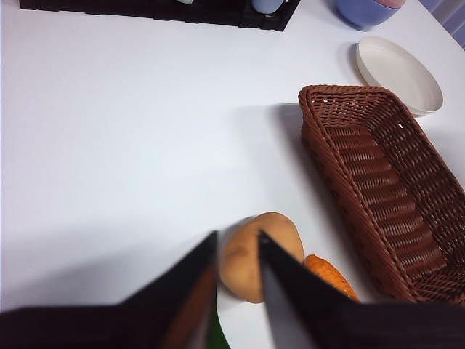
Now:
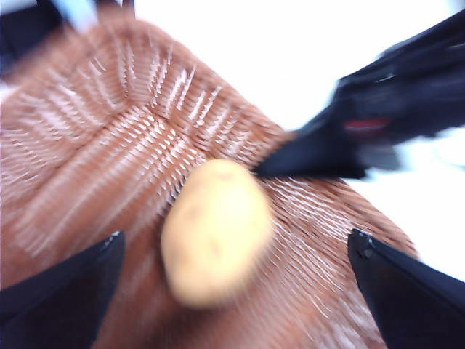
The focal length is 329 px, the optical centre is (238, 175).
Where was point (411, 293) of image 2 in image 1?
on the gripper
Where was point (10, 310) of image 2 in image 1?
on the gripper
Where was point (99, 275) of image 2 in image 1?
on the gripper
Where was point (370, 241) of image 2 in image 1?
on the gripper
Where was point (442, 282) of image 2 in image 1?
on the gripper
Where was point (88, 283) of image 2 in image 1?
on the gripper
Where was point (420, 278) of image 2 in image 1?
on the gripper
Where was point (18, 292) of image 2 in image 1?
on the gripper
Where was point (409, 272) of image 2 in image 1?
on the gripper
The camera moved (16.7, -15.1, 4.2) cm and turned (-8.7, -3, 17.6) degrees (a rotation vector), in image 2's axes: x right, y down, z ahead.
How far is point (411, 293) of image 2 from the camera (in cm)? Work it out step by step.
Same point in image 1: it moves with the camera, so can't triangulate
Depth by eye ~ 8.0 cm
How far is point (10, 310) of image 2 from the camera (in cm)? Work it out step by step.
Same point in image 1: it moves with the camera, so can't triangulate
Depth by eye ~ 6.0 cm
